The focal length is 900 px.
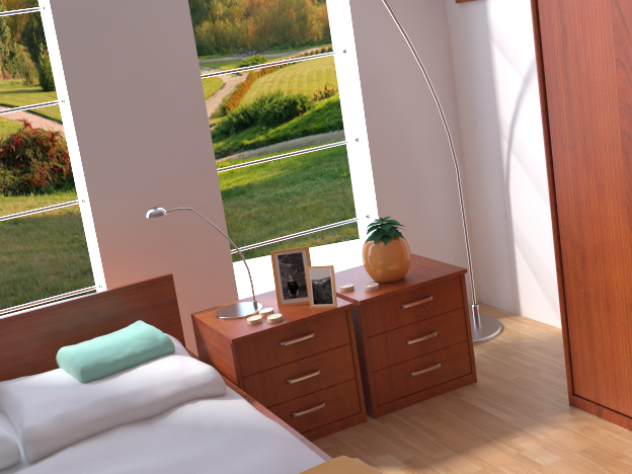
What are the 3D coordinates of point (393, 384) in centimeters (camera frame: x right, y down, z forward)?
(26, 51, 313)

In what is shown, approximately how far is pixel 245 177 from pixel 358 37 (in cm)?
203

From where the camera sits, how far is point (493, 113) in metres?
3.73

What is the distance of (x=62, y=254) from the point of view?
17.3 ft

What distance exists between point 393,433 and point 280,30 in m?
3.12

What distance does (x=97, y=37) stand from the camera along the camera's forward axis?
3.17 m

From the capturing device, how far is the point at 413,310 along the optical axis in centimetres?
312

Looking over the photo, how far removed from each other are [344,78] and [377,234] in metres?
0.95

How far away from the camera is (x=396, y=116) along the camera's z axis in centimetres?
380

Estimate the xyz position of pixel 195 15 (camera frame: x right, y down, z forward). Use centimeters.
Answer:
(-72, -132, 529)

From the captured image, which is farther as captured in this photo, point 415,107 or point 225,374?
point 415,107

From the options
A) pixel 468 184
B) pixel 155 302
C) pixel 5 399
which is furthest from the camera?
pixel 468 184

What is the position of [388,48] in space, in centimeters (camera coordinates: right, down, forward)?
(30, -78, 373)

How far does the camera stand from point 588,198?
2.71 meters

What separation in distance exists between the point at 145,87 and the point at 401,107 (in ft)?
3.68

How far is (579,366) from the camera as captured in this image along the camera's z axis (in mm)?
2925

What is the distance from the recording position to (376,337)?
3069mm

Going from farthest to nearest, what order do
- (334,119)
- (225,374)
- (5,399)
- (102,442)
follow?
(334,119) > (225,374) > (5,399) > (102,442)

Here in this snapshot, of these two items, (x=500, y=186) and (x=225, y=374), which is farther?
(x=500, y=186)

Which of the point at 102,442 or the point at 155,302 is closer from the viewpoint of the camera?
the point at 102,442

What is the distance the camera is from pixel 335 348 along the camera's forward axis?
3000 millimetres

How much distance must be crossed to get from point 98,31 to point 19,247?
2364mm

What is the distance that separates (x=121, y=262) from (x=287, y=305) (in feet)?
2.31
